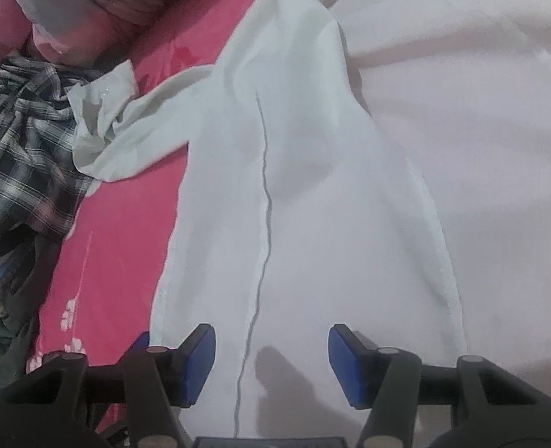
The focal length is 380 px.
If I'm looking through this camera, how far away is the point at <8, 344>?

About 0.442m.

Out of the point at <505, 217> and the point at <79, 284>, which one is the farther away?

The point at <79, 284>.

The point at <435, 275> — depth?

About 0.141m.

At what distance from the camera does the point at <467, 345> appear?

About 0.122m.

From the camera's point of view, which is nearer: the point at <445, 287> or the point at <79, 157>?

The point at <445, 287>.

